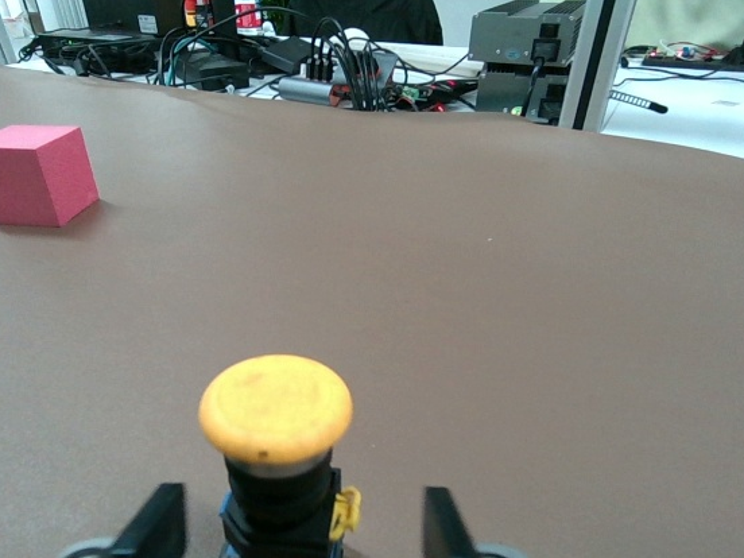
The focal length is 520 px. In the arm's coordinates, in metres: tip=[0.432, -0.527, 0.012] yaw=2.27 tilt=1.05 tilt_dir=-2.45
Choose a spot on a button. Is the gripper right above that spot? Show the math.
Button: pixel (276, 476)
Where the gripper would land: (304, 525)
Error right in the picture ≈ -0.003 m
Error up in the picture ≈ -0.019 m (measured in the arm's xy plane; from this camera angle, the point appears above the landing spot)
Picture right, in the arm's axes = (cos(yaw), sin(yaw)) = (cos(2.27), sin(2.27)) = (-0.644, 0.765)
Picture up, in the arm's axes = (-sin(yaw), cos(yaw)) = (-0.765, -0.644)
Move = error right * picture right + error up * picture up = -0.003 * (-0.644, 0.765) + (-0.019) * (-0.765, -0.644) = (0.016, 0.010) m
Target = tip + move = (0.432, -0.527) + (0.016, 0.010) = (0.448, -0.517) m
Length of the move = sqrt(0.016^2 + 0.010^2) = 0.019 m
Lined up (within 0.02 m)? 0.019 < 0.02, so yes
